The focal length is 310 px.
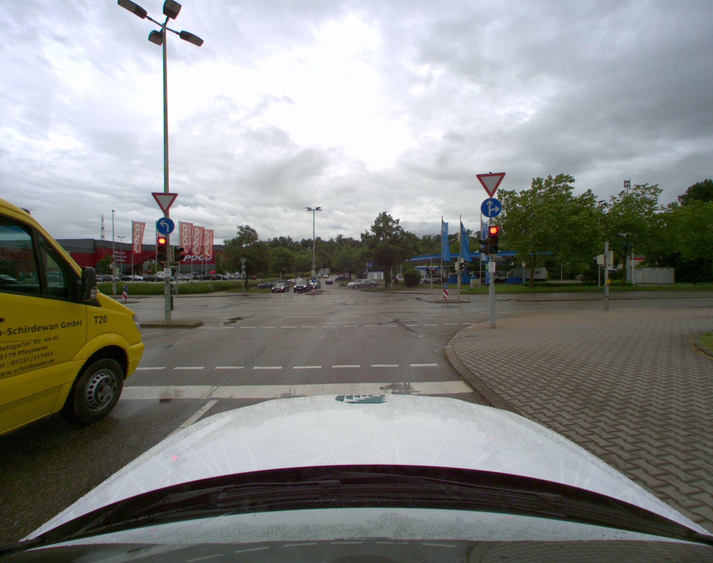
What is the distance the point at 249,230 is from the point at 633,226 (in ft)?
157

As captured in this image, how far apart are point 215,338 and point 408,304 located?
1322 cm

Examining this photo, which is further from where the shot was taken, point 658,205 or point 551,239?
point 658,205

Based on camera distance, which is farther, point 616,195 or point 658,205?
point 616,195

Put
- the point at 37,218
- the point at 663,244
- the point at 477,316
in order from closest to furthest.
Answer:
the point at 37,218
the point at 477,316
the point at 663,244

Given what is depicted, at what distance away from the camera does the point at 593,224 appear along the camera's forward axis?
34.0 m

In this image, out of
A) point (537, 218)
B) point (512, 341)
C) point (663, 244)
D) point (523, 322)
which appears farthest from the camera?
point (663, 244)

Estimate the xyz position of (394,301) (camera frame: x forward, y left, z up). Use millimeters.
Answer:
(21994, -2662, -1426)

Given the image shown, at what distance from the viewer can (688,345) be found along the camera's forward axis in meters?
6.00

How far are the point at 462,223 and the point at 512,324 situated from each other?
118 ft

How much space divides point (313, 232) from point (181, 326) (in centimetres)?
2786

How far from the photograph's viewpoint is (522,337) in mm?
7440

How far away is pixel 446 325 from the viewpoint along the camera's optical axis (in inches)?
400

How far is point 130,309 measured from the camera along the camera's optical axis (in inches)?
153

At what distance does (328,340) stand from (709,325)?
10270 millimetres

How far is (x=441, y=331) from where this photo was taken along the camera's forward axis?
9.26 m

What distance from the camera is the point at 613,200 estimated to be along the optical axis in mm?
37313

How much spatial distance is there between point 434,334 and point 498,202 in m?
4.31

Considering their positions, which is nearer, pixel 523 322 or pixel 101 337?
pixel 101 337

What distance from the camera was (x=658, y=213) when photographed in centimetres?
3450

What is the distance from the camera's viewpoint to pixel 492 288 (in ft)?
116

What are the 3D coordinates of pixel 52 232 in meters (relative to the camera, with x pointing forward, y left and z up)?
(2.97, 2.95, 0.47)

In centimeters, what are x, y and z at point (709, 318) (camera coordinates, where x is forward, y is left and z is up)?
(996, -1143, -116)
